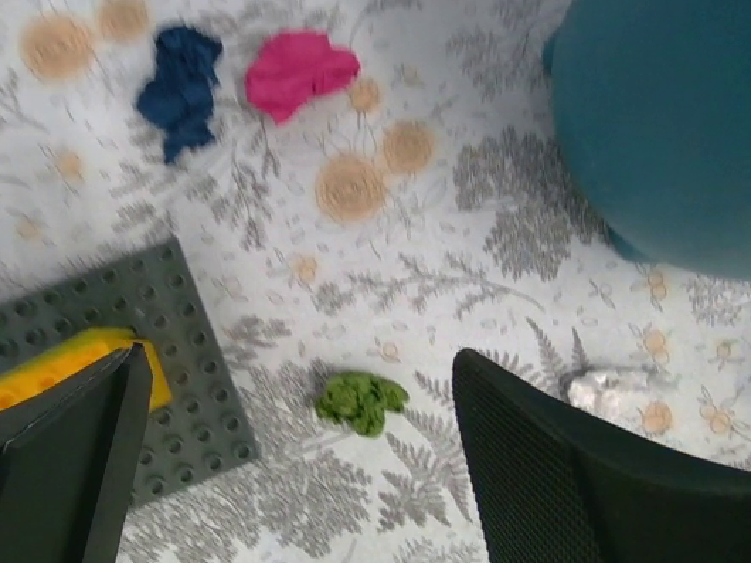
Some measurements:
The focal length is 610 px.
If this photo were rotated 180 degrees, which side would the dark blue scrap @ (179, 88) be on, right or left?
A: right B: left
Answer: A: right
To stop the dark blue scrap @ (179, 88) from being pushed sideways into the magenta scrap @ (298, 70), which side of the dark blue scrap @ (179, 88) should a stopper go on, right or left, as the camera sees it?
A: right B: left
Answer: A: right
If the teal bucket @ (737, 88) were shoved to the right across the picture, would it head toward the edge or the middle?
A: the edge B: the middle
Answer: A: the edge
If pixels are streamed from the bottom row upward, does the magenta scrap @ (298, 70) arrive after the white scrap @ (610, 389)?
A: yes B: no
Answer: A: yes
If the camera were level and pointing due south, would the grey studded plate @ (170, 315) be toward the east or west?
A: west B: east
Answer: B: east
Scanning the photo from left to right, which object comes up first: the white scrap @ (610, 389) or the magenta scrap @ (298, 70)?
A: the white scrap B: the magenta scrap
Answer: B: the magenta scrap
